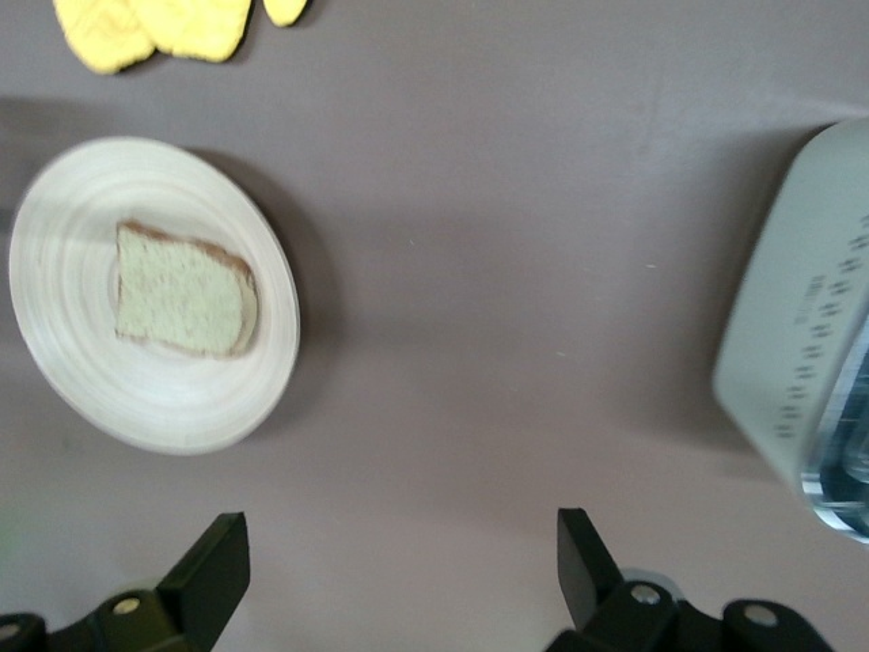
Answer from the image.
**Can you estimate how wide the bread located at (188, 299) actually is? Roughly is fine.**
0.13 m

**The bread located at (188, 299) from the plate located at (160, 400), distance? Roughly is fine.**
0.13 m

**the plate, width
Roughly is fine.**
0.30 m

